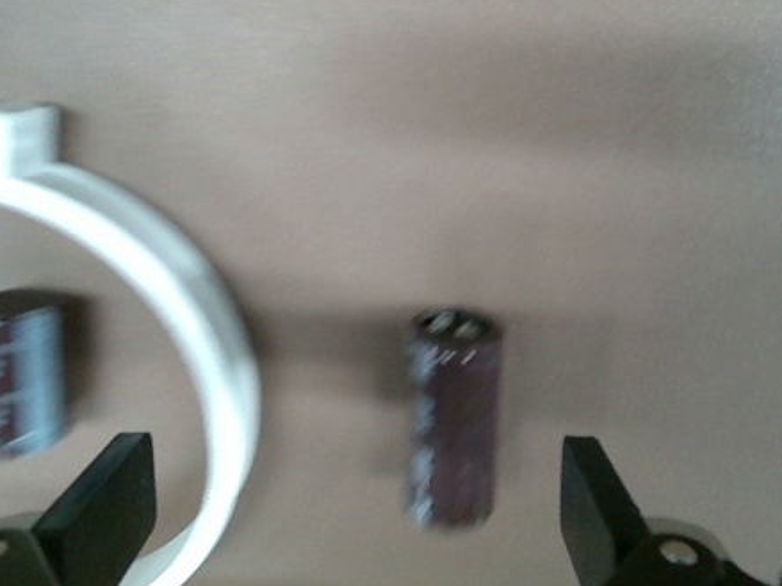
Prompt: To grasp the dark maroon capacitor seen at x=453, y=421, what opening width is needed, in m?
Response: ~0.027 meters

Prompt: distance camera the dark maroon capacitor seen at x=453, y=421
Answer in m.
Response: ~0.205 meters

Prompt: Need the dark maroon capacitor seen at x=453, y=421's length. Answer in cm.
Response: ~6.6 centimeters

